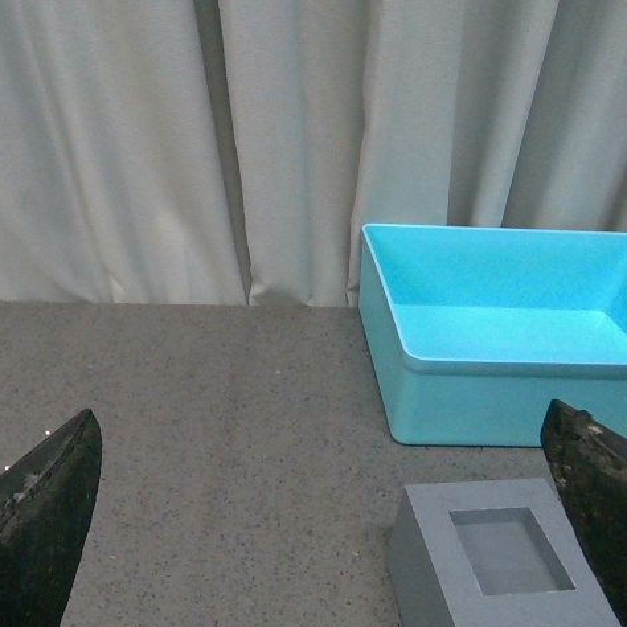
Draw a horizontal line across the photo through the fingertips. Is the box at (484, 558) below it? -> yes
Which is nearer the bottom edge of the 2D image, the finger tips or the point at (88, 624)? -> the point at (88, 624)
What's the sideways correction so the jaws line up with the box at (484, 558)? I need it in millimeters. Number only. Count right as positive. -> 114
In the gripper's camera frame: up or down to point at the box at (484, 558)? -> down
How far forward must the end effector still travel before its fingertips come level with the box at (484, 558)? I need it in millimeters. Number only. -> 112
